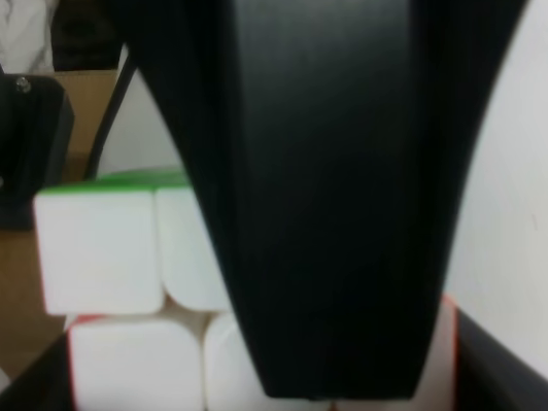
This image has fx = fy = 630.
1. Find the depth of the surface at (105,155). Use a full sentence.
From the lens, the surface at (105,155) is about 43.2 cm away.
2. Tell me the distance between the camera and the surface at (541,110). Tell me briefly.
The camera depth at the surface at (541,110) is 45.9 cm.
3. Depth reading at the surface at (456,285)? Tell me briefly.
The surface at (456,285) sits 39.5 cm from the camera.
